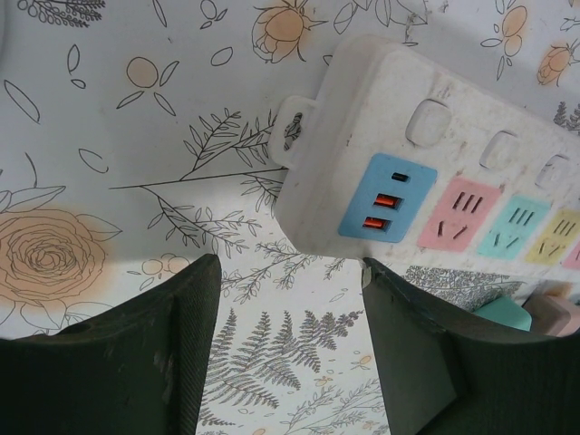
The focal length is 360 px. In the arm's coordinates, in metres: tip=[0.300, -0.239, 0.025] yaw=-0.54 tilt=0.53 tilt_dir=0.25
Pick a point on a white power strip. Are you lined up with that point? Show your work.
White power strip: at (362, 101)
Spot straight below the gripper: (275, 241)
Gap right in the picture ≈ 0.020 m
Gap up in the picture ≈ 0.067 m
Picture right, in the arm's axes = (cos(yaw), sin(yaw)) = (cos(-0.54), sin(-0.54)) = (0.858, -0.514)
Picture up, in the arm's axes = (-sin(yaw), cos(yaw)) = (0.514, 0.858)
Move = gap right × picture right + gap up × picture up = 0.020 × (0.858, -0.514) + 0.067 × (0.514, 0.858) = (0.052, 0.047) m
Goal = tip + move = (0.300, -0.239) + (0.052, 0.047) = (0.352, -0.192) m
Distance to move = √(0.052² + 0.047²) = 0.070 m
Lined up (within 0.02 m)? 0.070 ≥ 0.02, so no
